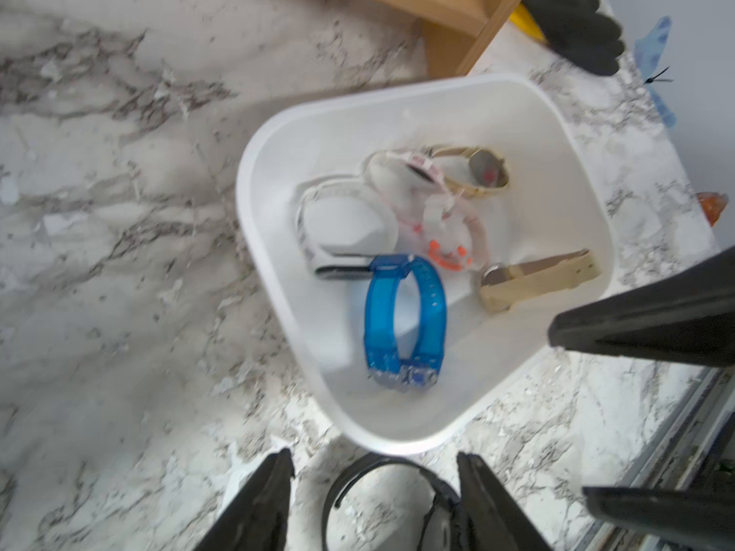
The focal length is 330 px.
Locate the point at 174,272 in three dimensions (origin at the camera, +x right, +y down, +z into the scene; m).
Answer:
(-0.105, -0.001, 0.180)

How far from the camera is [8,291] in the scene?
0.501ft

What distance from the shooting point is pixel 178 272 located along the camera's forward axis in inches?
7.13

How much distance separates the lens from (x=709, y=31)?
45.1 cm

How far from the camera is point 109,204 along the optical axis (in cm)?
17.6

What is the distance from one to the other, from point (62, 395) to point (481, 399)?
0.647 feet

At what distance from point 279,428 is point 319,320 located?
6.1 cm

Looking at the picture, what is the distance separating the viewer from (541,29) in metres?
0.365

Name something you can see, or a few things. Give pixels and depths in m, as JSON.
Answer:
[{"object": "blue watch", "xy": [378, 319], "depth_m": 0.185}]

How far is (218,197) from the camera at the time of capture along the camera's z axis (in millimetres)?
198

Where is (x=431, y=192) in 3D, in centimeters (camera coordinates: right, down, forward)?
(4.6, -5.5, 23.4)

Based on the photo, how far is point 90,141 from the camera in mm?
178

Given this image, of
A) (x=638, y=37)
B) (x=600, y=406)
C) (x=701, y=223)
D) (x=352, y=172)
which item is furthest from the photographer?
(x=638, y=37)

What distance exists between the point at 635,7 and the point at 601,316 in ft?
2.132

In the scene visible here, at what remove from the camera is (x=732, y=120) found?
0.454 m

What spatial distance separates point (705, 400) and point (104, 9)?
619mm

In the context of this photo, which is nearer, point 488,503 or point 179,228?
point 488,503

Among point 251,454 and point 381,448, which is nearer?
point 381,448
